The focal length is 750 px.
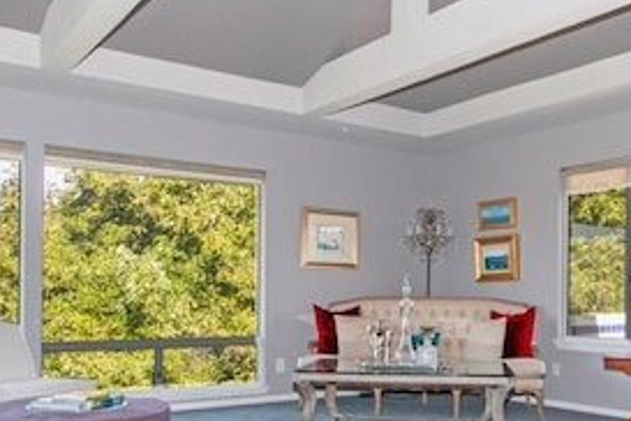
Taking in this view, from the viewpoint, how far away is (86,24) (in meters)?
3.98

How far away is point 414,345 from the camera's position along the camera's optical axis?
200 inches

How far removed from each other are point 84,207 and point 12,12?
8.11ft

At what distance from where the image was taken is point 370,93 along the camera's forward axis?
208 inches

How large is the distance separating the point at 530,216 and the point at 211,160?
286 centimetres

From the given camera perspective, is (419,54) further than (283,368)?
No

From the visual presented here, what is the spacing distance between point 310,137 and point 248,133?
2.21 feet

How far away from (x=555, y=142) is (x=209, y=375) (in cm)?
367

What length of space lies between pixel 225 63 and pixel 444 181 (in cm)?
294

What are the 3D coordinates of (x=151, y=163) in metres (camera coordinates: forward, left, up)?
(6.16, 1.31, 0.37)

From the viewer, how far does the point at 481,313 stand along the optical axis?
645 centimetres

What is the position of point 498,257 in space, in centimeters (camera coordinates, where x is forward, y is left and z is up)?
(696, -172, -45)

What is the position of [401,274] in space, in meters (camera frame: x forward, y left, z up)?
(7.55, -0.88, -0.65)

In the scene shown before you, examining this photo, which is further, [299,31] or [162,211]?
[162,211]

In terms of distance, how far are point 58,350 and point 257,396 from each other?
1.69m

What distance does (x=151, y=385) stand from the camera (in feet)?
20.7

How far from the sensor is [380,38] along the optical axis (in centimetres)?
515

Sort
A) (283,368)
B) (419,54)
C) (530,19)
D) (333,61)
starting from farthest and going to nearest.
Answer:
(283,368) > (333,61) > (419,54) > (530,19)

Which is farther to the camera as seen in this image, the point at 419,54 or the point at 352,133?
the point at 352,133

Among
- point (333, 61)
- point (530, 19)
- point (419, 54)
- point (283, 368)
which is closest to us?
point (530, 19)

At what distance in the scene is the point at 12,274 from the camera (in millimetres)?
5562

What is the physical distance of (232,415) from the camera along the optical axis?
5777 mm

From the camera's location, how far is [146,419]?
3.66 meters
